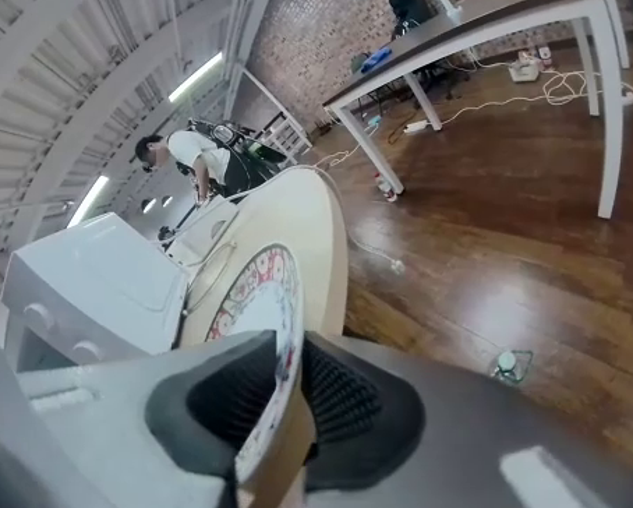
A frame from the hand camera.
What's the camera's distance to the point at [141, 145]?
[1] 1.12 metres
[2] 1.75 metres
[3] 0.71 metres
[4] 2.74 metres
=> [1]
For this photo, is the point at [321, 41] or the point at [311, 113] closer to the camera?
[1] the point at [311, 113]
[2] the point at [321, 41]
=> [2]
Let me check the distance from the point at [116, 289] to the point at [321, 41].
[1] 0.74 metres
[2] 1.63 metres
[3] 7.86 metres
[4] 3.58 metres
=> [4]
